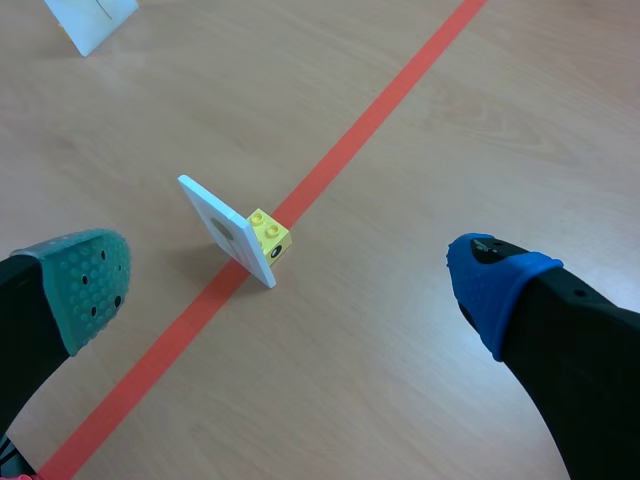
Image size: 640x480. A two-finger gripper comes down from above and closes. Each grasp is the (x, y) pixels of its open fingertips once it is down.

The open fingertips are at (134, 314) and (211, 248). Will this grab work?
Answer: No

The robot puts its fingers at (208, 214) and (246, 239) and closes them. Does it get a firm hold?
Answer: No

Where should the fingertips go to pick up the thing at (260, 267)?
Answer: [[210, 243], [244, 210]]

